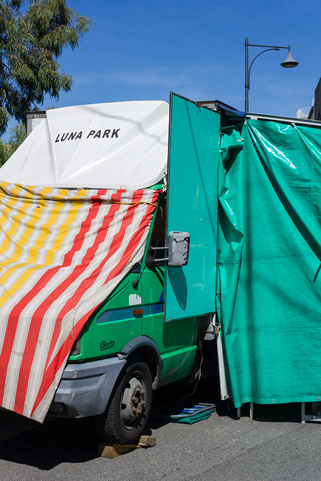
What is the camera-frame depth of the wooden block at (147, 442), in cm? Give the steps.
Edge pixels: (138, 441), (156, 441)
Actual size across the line of sight ≈ 16.2 cm
Apparent size = 156 - 138 = 18 px
Focal length ≈ 540 px
Distance = focal length * actual size / apparent size = 540 * 16.2 / 18 = 486.0 cm
